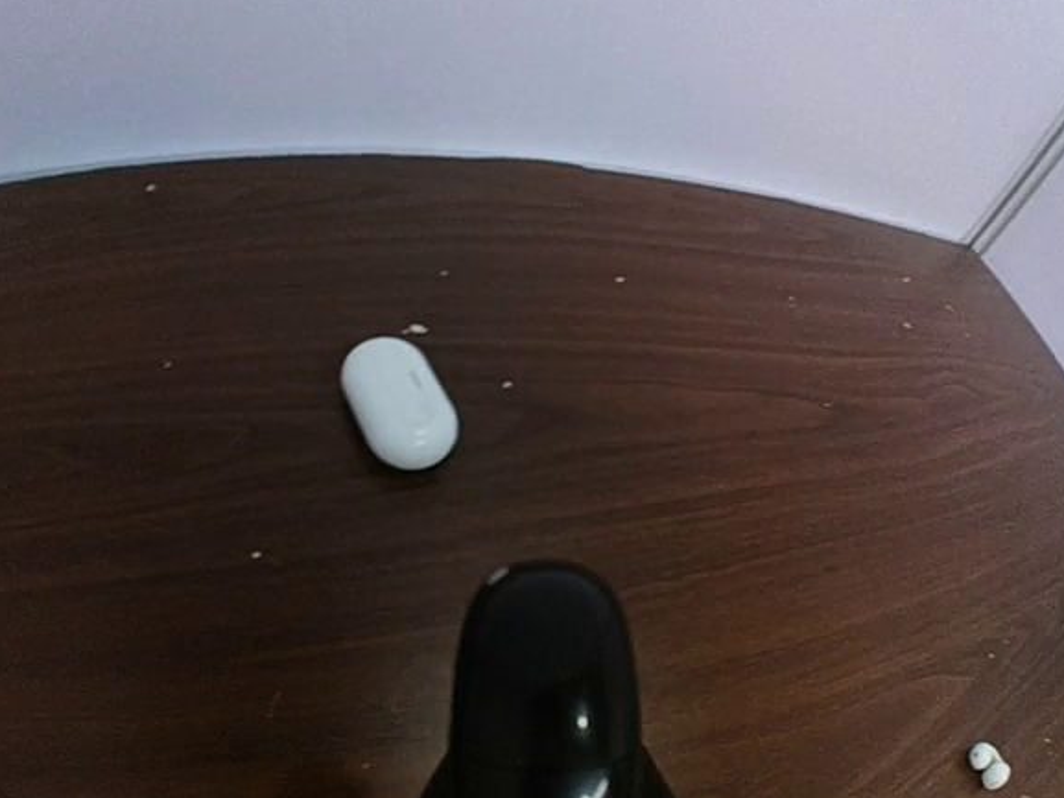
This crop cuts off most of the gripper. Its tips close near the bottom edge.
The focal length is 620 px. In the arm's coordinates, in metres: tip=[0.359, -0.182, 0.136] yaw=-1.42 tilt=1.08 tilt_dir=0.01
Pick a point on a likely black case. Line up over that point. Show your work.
Likely black case: pixel (543, 725)
Spot straight below the gripper: (547, 769)
Error right in the image ≈ -0.009 m
Error up in the image ≈ 0.001 m
Image right, in the arm's axes = (cos(yaw), sin(yaw)) = (cos(-1.42), sin(-1.42)) = (0.150, -0.989)
Image up, in the arm's axes = (-sin(yaw), cos(yaw)) = (0.989, 0.150)
Move = error right × image right + error up × image up = -0.009 × (0.150, -0.989) + 0.001 × (0.989, 0.150) = (0.000, 0.009) m
Goal = tip + move = (0.359, -0.182) + (0.000, 0.009) = (0.359, -0.173) m
Distance to move = √(0.000² + 0.009²) = 0.009 m
Already lined up (within 0.02 m)? 0.009 < 0.02, so yes
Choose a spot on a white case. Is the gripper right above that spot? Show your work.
White case: pixel (399, 402)
Spot straight below the gripper: (547, 769)
Error right in the image ≈ -0.037 m
Error up in the image ≈ 0.152 m
Image right, in the arm's axes = (cos(yaw), sin(yaw)) = (cos(-1.42), sin(-1.42)) = (0.150, -0.989)
Image up, in the arm's axes = (-sin(yaw), cos(yaw)) = (0.989, 0.150)
Move = error right × image right + error up × image up = -0.037 × (0.150, -0.989) + 0.152 × (0.989, 0.150) = (0.145, 0.059) m
Goal = tip + move = (0.359, -0.182) + (0.145, 0.059) = (0.504, -0.123) m
Distance to move = √(0.145² + 0.059²) = 0.157 m
Lined up (within 0.02 m)? 0.157 ≥ 0.02, so no
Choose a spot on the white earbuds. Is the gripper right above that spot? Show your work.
White earbuds: pixel (989, 767)
Spot straight below the gripper: (547, 769)
Error right in the image ≈ 0.278 m
Error up in the image ≈ -0.004 m
Image right, in the arm's axes = (cos(yaw), sin(yaw)) = (cos(-1.42), sin(-1.42)) = (0.150, -0.989)
Image up, in the arm's axes = (-sin(yaw), cos(yaw)) = (0.989, 0.150)
Move = error right × image right + error up × image up = 0.278 × (0.150, -0.989) + (-0.004) × (0.989, 0.150) = (0.038, -0.276) m
Goal = tip + move = (0.359, -0.182) + (0.038, -0.276) = (0.397, -0.458) m
Distance to move = √(0.038² + (-0.276)²) = 0.279 m
Lined up (within 0.02 m)? 0.279 ≥ 0.02, so no
